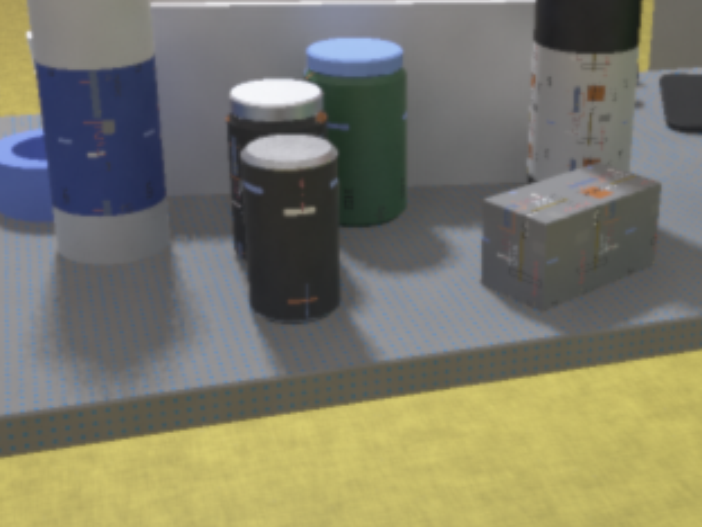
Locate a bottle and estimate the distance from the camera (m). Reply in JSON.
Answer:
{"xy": [95, 66], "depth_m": 0.918}

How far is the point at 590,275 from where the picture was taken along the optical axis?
2.984 ft

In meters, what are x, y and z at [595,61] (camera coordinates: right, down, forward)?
(0.195, -0.161, 0.962)

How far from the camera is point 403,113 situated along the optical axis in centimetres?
102.5

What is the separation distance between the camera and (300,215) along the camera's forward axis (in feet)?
2.75

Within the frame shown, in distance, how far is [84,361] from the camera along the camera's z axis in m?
0.83

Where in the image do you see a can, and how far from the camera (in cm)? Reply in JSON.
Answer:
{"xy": [291, 228], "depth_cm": 84.3}

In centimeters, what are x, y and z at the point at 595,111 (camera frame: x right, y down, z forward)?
(19.8, -12.4, 97.8)

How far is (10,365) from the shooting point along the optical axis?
83.0 cm

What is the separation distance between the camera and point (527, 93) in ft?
3.64

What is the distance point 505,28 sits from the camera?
42.61 inches

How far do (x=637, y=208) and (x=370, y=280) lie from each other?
8.40 inches

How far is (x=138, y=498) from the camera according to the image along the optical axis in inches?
73.44

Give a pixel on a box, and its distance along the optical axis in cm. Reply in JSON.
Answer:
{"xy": [568, 235], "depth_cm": 87.7}
